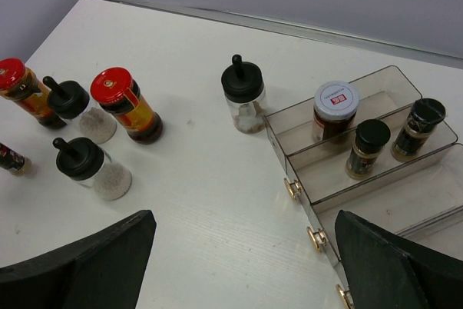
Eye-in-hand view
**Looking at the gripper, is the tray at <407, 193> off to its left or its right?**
Right

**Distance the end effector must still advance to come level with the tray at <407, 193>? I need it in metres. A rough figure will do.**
0.19 m

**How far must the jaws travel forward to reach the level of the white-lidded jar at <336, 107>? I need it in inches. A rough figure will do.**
10 in

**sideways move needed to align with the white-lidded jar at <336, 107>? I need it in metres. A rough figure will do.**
Right 0.13 m

